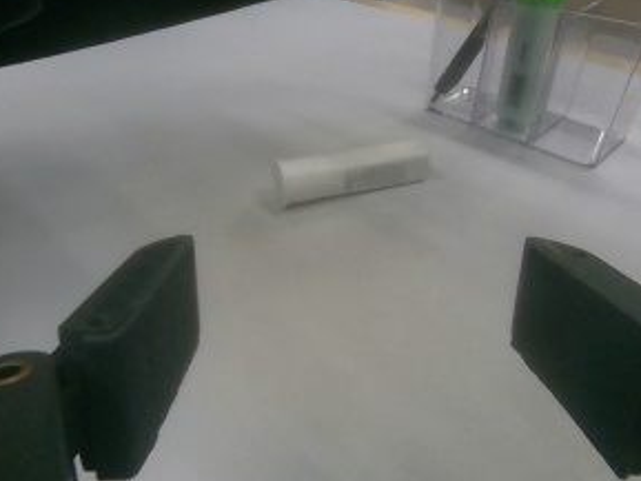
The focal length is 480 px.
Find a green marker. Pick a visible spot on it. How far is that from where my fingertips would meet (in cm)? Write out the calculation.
Where the fingertips would meet: at (350, 261), depth: about 11.2 cm
Green marker: at (520, 49), depth: about 28.9 cm
Ahead = object depth - fingertip depth = 28.9 - 11.2 = 17.7 cm
Right of the fingertips: about 11.6 cm
Down from the fingertips: about -11.7 cm
Total distance = sqrt(ahead^2 + right^2 + down^2) = sqrt(17.7^2 + 11.6^2 + (-11.7)^2) = 24.2 cm
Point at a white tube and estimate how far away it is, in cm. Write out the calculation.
Pixel: (380, 167)
Edges: (275, 184), (426, 160)
Size in the image = sqrt((426 - 275)^2 + (184 - 160)^2) = 153 px
Physical size: about 8.9 cm
Distance = focal length * physical size / size in the image = 480 * 8.9 / 153 = 27.9 cm
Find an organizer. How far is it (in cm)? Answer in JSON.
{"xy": [548, 89], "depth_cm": 28.7}
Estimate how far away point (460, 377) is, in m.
0.185
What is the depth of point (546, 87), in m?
0.288
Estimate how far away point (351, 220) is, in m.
0.262
